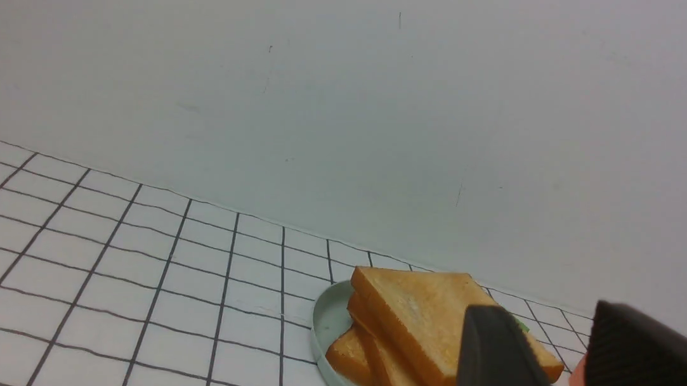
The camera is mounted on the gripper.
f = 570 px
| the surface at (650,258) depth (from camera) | 26.3 inches |
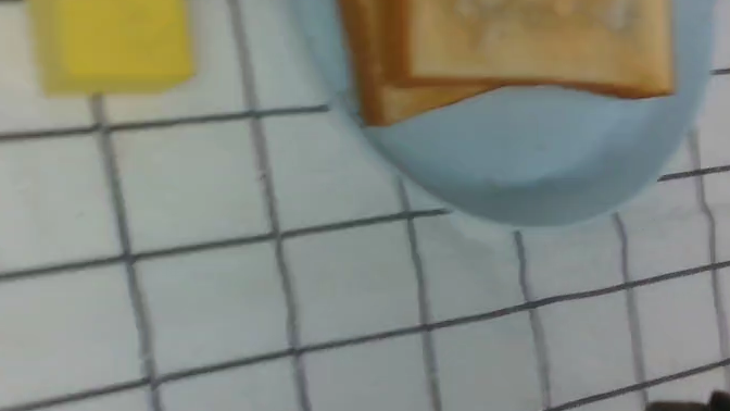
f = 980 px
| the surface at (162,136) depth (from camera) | 11.5 inches |
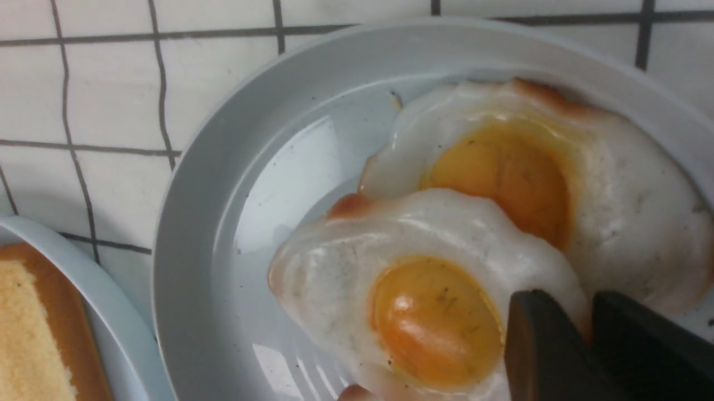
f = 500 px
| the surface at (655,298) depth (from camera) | 4.8 inches |
